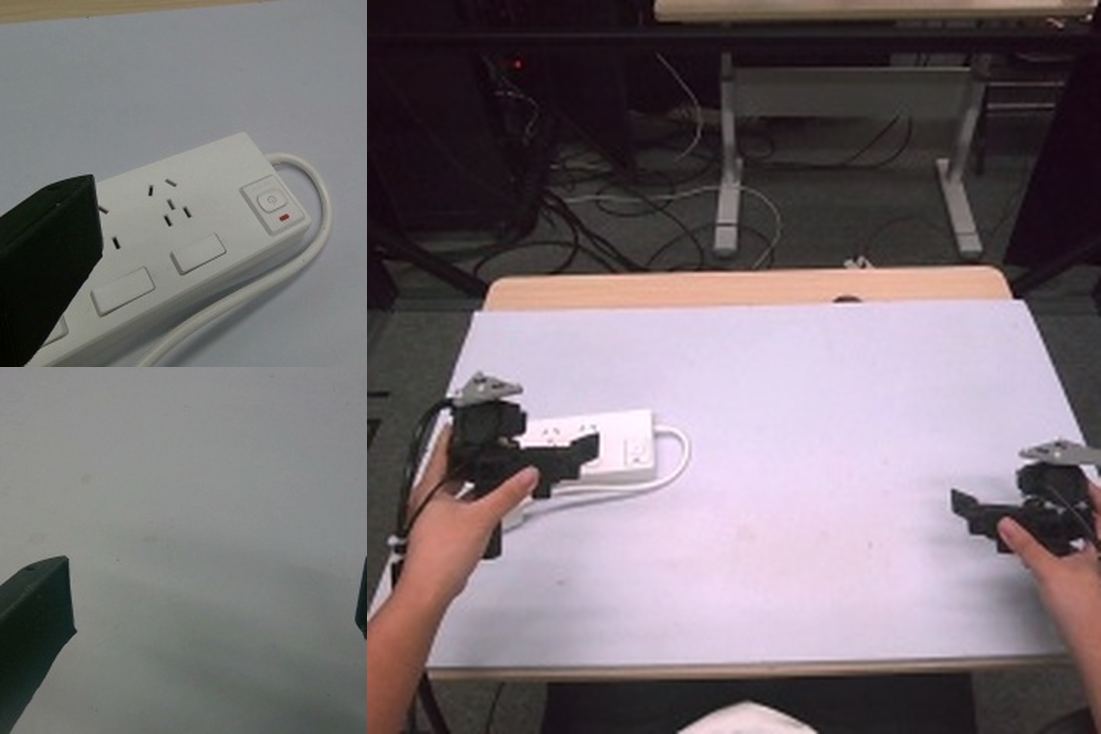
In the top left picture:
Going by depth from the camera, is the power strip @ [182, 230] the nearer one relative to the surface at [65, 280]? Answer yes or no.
No

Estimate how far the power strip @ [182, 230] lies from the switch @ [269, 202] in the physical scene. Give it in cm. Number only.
6

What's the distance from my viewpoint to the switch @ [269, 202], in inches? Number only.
8

